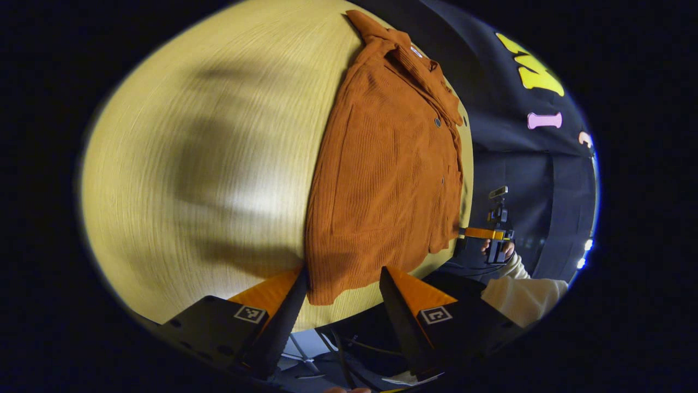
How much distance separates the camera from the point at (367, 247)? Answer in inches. 6.3 in
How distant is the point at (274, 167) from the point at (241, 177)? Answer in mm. 23 mm
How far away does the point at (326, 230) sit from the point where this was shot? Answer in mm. 130 mm
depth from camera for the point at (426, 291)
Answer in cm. 8.5 cm
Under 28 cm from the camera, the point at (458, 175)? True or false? False
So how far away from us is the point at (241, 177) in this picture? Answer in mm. 91 mm
